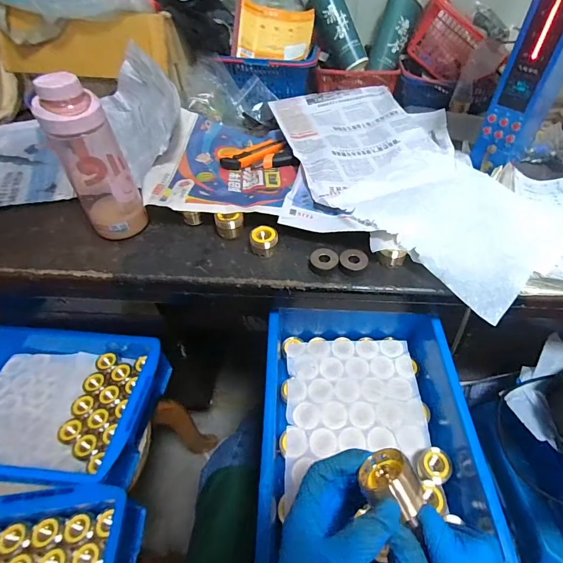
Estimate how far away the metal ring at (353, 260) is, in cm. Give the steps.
Endpoints: (339, 260), (368, 260)
True span ≈ 4.2 cm
Apparent span = 368 − 339 = 29 px
Focal length ≈ 350 px
Distance from the camera = focal length × true span / apparent span = 350 × 4.2 / 29 = 50.7 cm
